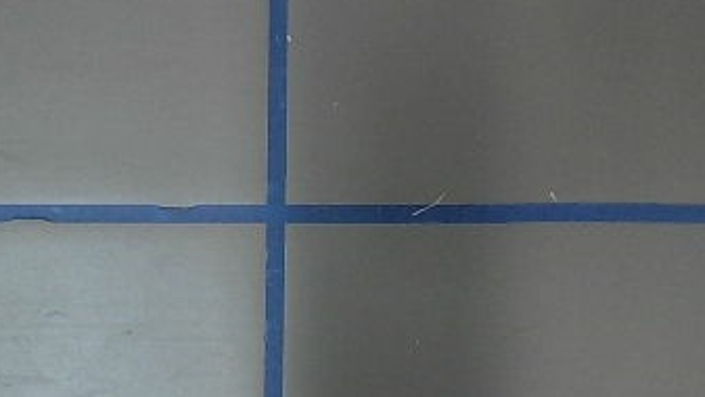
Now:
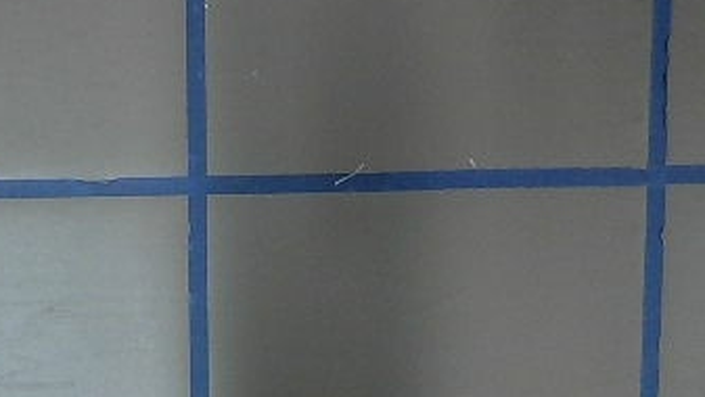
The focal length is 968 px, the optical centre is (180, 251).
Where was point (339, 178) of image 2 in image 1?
[417, 209]
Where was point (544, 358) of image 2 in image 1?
[623, 394]
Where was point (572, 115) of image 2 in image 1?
[655, 151]
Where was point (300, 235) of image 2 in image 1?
[377, 264]
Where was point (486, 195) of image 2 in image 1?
[566, 229]
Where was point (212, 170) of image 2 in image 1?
[290, 199]
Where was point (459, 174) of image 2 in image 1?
[539, 207]
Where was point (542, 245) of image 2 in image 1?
[623, 280]
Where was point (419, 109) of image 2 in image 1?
[500, 142]
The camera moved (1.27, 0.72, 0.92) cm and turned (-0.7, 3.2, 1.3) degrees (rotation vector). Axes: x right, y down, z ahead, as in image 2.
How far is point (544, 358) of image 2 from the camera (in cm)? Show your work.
In image 1: (623, 394)
Lens distortion: small
With the camera's turn undone = (623, 394) rotated by (0.7, -3.2, -1.3) degrees = (561, 370)
Shift in x = 561 - 544 = 17 px
Pixels from centre = 561 - 180 = 381 px
Depth = (focal length * move right - pixels from centre * move ahead) / shift = (968 * 1.27 - 381 * 0.92) / 17 = (1229.36 - 350.52) / 17 = 878.84 / 17 = 51.7 cm
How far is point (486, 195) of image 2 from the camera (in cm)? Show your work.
In image 1: (566, 229)
Lens distortion: small
With the camera's turn undone = (566, 229) rotated by (0.7, -3.2, -1.3) degrees = (504, 210)
Shift in x = 504 - 486 = 18 px
Pixels from centre = 504 - 180 = 324 px
Depth = (focal length * move right - pixels from centre * move ahead) / shift = (968 * 1.27 - 324 * 0.92) / 18 = (1229.36 - 298.08) / 18 = 931.28 / 18 = 51.7 cm
